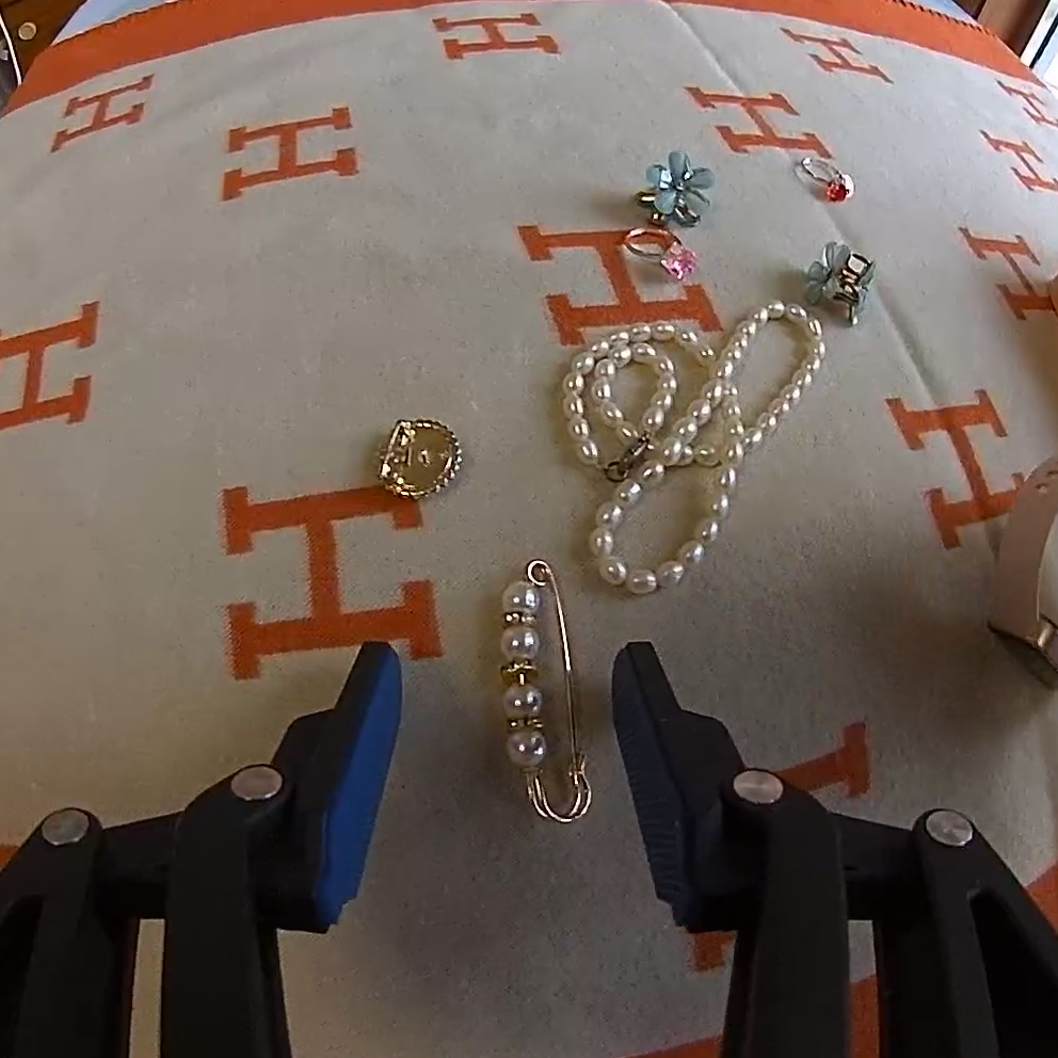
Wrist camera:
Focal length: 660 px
Query: Which of the white watch @ column 1025, row 628 or the gold charm @ column 421, row 454 has the larger y coordinate if y increases upward in the image?
Result: the gold charm
Query: If the gold charm @ column 421, row 454 is struck on the side facing away from the white watch @ column 1025, row 628, which way does it get knocked from the camera's view, right or left?
Result: right
Query: To push the white watch @ column 1025, row 628 away from the gold charm @ column 421, row 454, which side of the white watch @ column 1025, row 628 does my hand go on, left or right, from the camera's view?
Result: left
Query: Picture a shutter sliding down over the image from the top. Which gets covered first: the gold charm @ column 421, row 454 or the white watch @ column 1025, row 628?
Result: the gold charm
